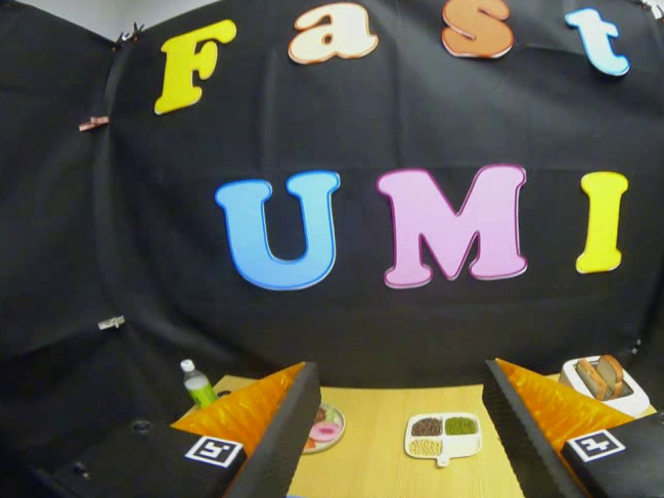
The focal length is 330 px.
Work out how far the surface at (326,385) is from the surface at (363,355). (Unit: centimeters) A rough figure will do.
16
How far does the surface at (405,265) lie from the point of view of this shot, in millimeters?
715
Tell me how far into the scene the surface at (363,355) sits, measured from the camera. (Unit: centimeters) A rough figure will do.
80
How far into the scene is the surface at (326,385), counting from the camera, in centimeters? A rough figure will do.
85
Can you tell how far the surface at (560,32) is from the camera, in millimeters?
489
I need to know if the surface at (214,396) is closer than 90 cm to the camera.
Yes.
